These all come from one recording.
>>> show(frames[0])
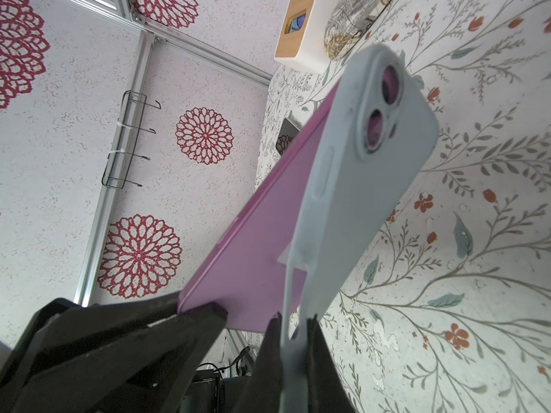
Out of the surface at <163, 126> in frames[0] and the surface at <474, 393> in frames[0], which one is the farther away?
surface at <163, 126> in frames[0]
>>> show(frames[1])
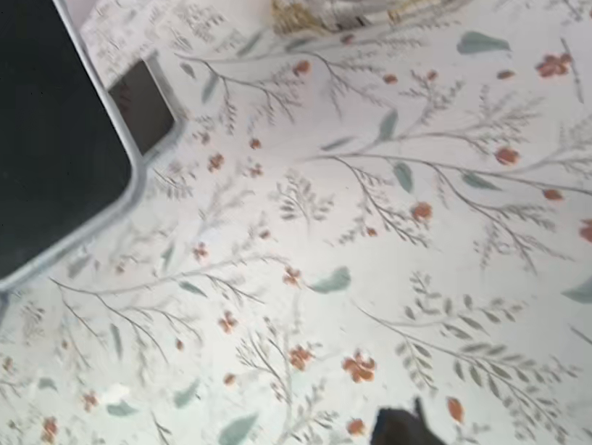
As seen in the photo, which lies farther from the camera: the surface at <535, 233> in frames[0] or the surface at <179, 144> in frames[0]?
surface at <179, 144> in frames[0]
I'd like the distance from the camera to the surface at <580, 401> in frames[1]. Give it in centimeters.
27.0
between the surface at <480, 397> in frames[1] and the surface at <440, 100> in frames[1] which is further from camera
surface at <440, 100> in frames[1]
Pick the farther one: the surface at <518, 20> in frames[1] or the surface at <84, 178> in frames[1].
surface at <518, 20> in frames[1]
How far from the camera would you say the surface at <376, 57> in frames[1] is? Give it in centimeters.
40.4
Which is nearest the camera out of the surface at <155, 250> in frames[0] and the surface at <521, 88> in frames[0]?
surface at <521, 88> in frames[0]
